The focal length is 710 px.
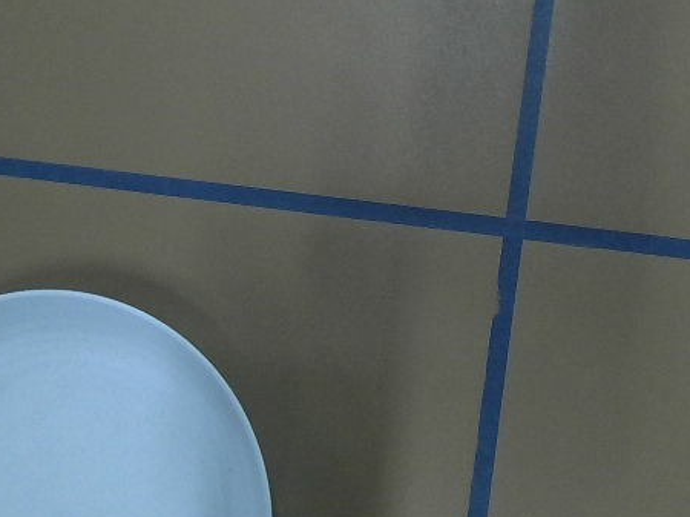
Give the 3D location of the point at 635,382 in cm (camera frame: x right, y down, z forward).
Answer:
(14.7, 6.3, 35.0)

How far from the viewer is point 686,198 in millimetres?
359

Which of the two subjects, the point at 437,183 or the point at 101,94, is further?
the point at 101,94

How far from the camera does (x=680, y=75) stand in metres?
0.367

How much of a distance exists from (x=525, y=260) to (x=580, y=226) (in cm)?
3.3

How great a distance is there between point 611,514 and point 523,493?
0.044 meters

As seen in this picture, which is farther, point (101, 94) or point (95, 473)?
point (101, 94)

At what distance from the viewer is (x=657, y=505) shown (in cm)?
34.2

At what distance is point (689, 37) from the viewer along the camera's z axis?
0.369 metres

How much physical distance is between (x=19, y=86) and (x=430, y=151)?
23.1 cm

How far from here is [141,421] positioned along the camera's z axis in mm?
369

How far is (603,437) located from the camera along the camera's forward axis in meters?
0.348

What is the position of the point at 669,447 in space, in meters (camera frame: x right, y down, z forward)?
(0.163, 0.095, 0.344)

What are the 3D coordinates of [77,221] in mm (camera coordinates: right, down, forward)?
(-145, -20, 392)

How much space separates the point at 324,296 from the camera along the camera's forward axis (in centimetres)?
37.3

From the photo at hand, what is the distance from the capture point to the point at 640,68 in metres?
0.370

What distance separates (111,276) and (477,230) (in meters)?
0.198

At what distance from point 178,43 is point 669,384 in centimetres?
31.7

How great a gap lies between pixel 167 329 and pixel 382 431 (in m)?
0.120

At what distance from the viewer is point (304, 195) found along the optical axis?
38.0 centimetres

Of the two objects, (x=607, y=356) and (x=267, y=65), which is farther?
(x=267, y=65)
